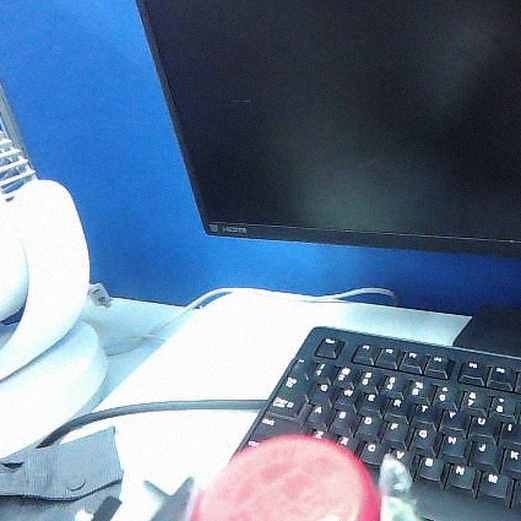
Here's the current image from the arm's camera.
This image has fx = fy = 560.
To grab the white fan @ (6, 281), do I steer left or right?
left
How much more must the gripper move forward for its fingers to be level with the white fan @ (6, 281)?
31.3 cm
